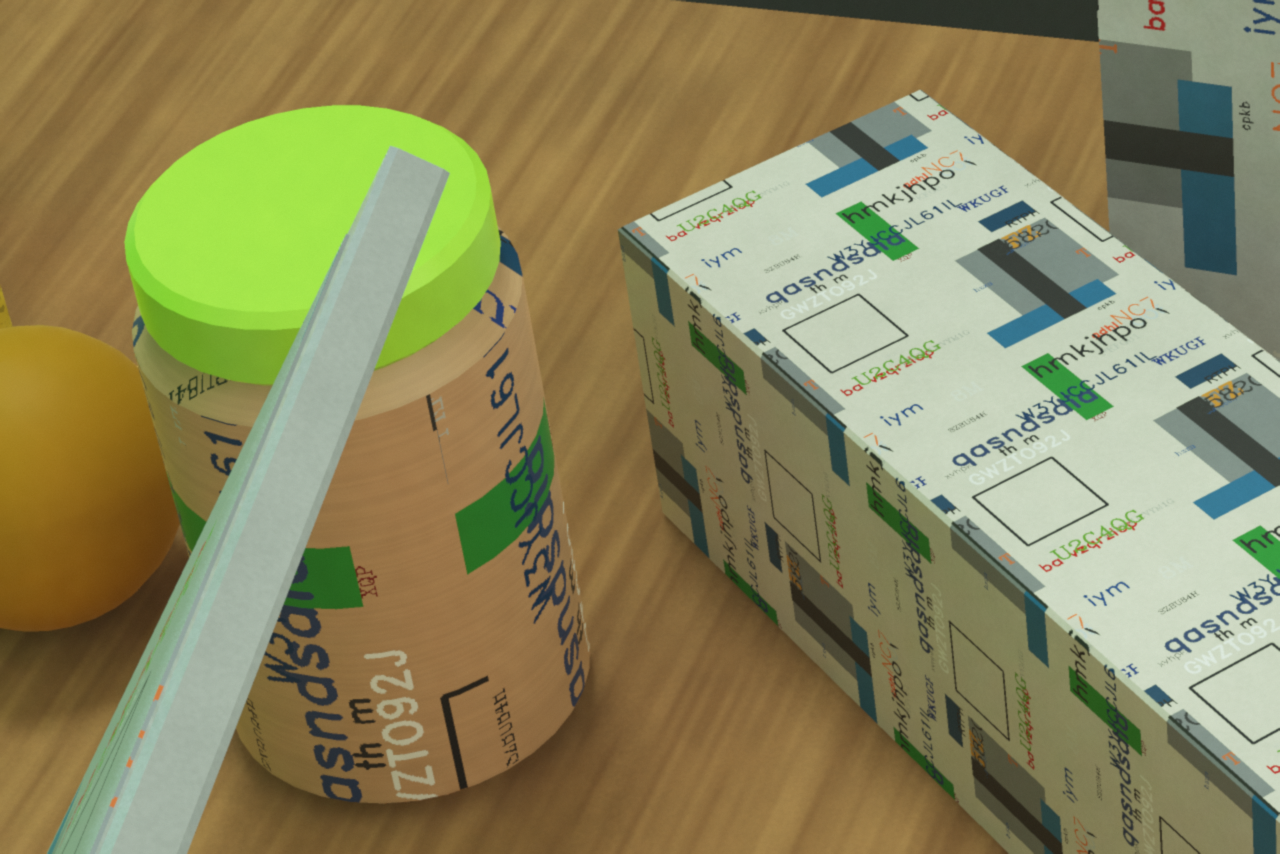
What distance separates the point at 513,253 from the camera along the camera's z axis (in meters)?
0.617

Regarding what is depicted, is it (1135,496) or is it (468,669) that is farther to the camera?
(468,669)

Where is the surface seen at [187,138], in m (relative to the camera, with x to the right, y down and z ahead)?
(-0.100, -0.064, 0.820)

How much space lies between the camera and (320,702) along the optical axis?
629 millimetres

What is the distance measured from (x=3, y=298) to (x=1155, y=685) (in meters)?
0.292

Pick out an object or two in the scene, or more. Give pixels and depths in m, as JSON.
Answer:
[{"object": "jar", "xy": [426, 482], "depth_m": 0.601}]

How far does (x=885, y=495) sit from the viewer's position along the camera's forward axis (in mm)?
604

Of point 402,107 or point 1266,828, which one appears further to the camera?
point 402,107

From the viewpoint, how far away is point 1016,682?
589 mm

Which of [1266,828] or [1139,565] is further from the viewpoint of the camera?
[1139,565]

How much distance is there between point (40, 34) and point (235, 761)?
0.258 meters

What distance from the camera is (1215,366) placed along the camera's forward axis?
60.8cm

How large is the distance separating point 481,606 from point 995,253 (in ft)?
0.353

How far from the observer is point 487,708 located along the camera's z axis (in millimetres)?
635

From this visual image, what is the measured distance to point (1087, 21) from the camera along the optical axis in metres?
1.226

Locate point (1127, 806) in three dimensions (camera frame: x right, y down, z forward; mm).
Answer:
(75, 59, 572)

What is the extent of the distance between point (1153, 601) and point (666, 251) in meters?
0.126

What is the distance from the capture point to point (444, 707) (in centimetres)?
63.0
